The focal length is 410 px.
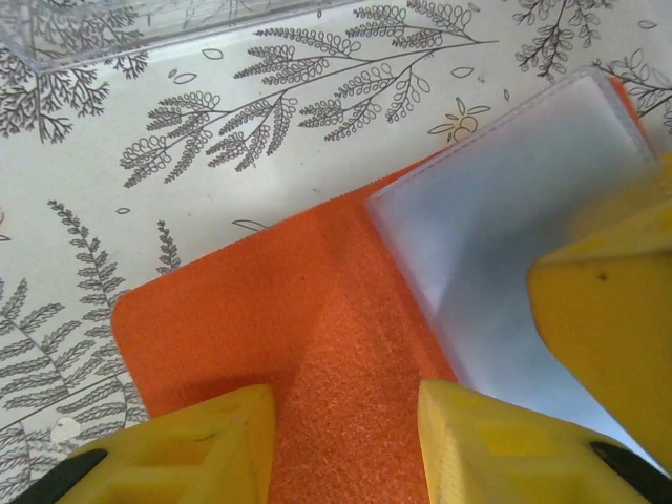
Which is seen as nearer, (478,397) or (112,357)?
(478,397)

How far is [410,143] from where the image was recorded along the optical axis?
0.377ft

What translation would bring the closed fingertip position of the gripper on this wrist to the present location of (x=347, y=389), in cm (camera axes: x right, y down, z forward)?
(0.0, -0.1, 0.7)

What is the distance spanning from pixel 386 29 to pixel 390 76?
0.045 feet

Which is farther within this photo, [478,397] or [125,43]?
[125,43]

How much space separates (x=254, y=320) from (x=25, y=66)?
0.09m

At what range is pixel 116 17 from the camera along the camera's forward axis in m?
0.11

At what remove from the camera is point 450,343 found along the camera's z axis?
10.5 cm

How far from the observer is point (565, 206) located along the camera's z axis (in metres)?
0.11

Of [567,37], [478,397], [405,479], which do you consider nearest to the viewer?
[478,397]

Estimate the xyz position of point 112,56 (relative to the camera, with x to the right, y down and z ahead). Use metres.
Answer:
(-0.061, -0.053, 0.109)

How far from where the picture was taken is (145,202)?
108mm

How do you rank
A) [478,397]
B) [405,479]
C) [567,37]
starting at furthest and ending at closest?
[567,37] > [405,479] > [478,397]

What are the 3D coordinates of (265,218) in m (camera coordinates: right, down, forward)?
(-0.020, -0.009, 0.110)

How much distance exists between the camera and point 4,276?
4.08 inches

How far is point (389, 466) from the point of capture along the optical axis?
0.327ft

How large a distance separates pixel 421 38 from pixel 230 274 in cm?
8.6

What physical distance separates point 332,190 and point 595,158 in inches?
2.91

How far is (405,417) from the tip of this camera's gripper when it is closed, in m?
0.02

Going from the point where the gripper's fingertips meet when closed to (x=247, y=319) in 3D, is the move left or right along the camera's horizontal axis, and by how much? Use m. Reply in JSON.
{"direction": "left", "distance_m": 0.024}

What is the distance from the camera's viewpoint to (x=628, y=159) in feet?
0.37

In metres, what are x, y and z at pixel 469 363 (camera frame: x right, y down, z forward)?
(0.034, 0.029, 0.105)

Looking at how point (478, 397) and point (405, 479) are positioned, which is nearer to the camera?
point (478, 397)

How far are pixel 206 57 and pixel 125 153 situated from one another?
0.113 ft

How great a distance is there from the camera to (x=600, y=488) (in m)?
0.05

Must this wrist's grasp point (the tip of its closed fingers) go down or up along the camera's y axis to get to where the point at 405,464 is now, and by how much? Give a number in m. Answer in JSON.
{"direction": "down", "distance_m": 0.018}
